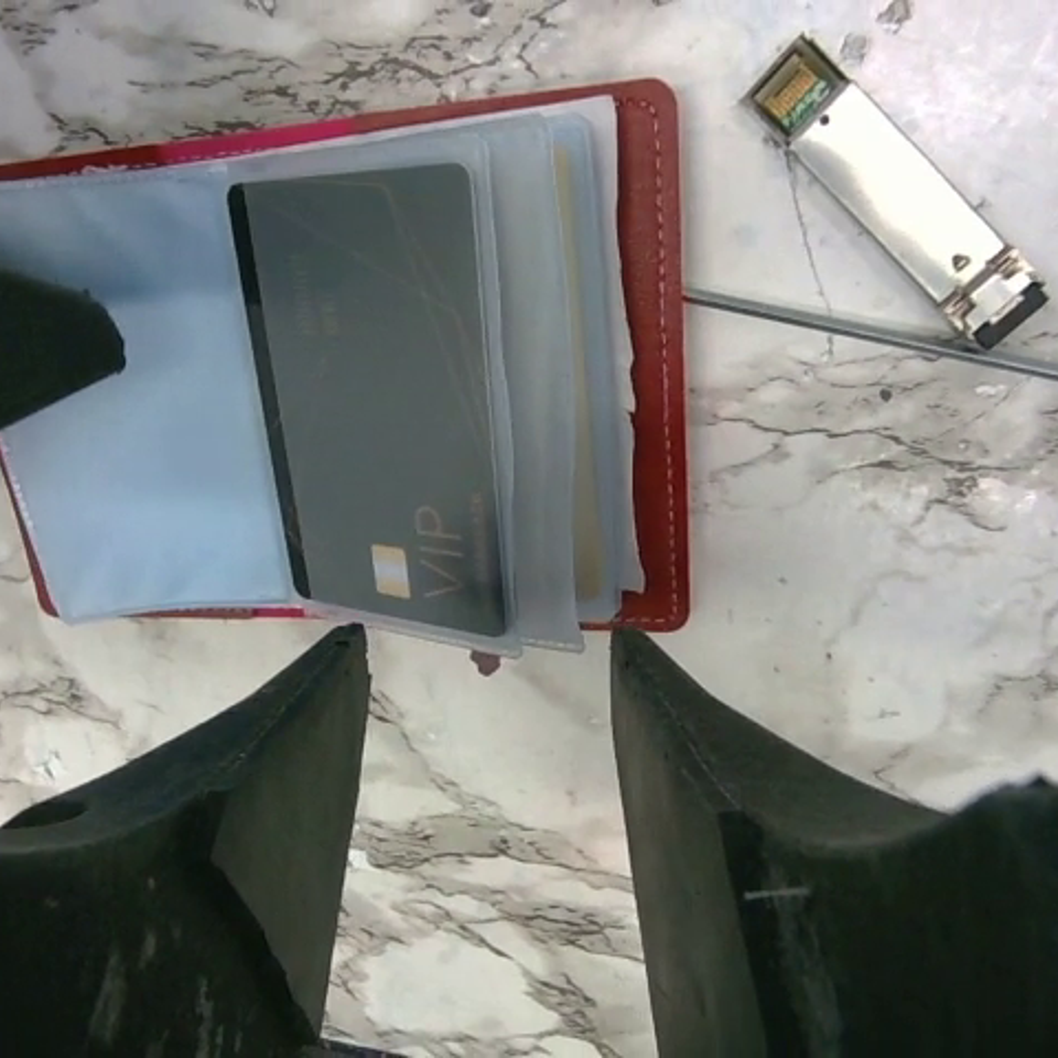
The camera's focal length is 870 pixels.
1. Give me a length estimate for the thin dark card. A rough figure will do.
8 centimetres
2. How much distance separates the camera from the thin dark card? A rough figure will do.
15 centimetres
